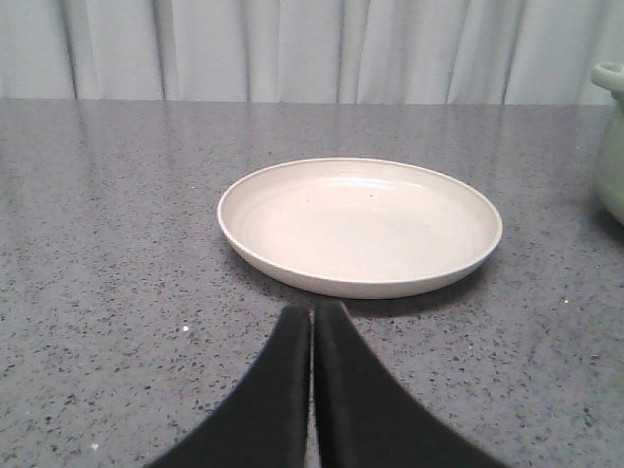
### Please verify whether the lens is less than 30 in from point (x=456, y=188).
yes

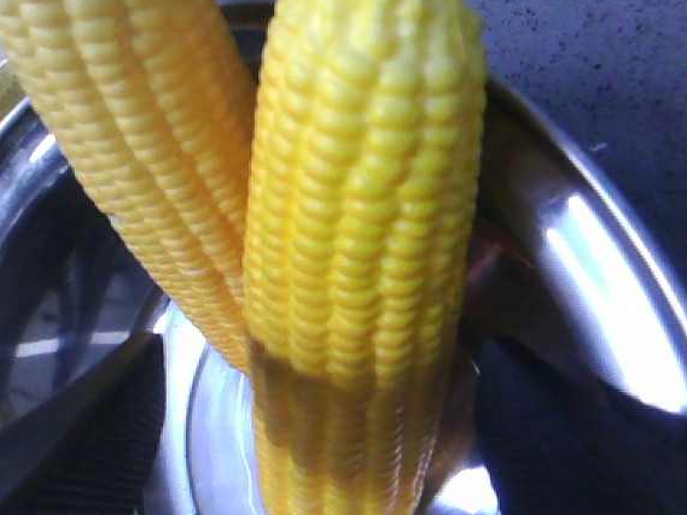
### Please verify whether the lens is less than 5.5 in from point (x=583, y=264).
yes

